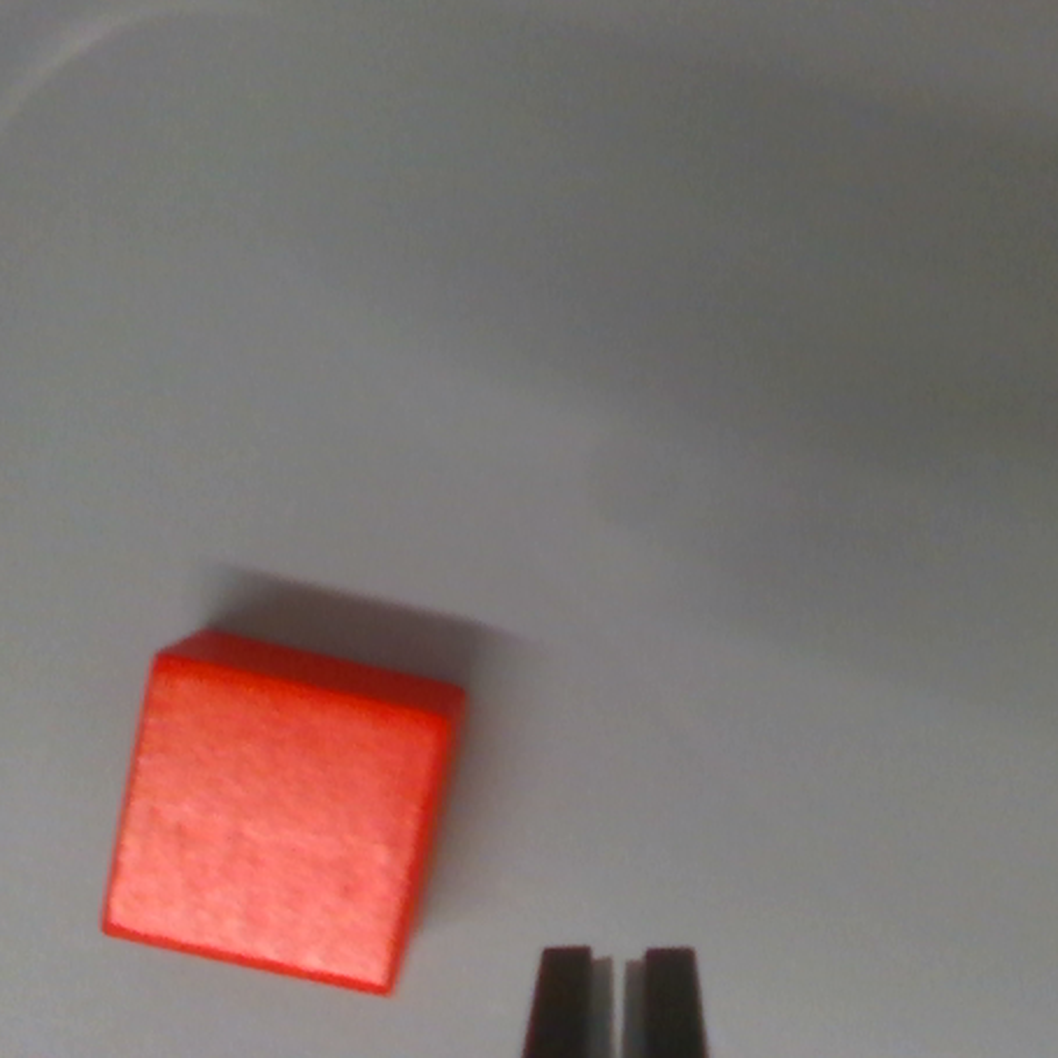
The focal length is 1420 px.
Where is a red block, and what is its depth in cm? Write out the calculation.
Position in the image: (291, 768)
Edges: (247, 962), (315, 653)
Span in the image = sqrt((315 - 247)^2 + (962 - 653)^2) = 316 px
Actual span: about 4.6 cm
Depth = focal length * actual span / span in the image = 1420 * 4.6 / 316 = 20.7 cm
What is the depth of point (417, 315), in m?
0.23
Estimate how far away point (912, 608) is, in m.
0.23
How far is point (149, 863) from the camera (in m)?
0.21
